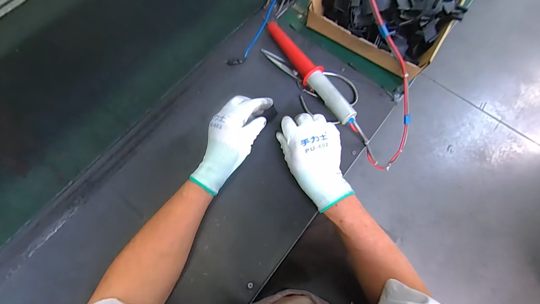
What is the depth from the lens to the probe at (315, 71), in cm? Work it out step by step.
Edges: (272, 21), (349, 123)
Real size parallel to the image plane ~ 23.7 cm
Apparent size = sqrt((349 - 272)**2 + (123 - 21)**2) = 128 px
Focal length ~ 250 px
Depth = focal length * real size / apparent size = 250 * 23.7 / 128 = 46.3 cm
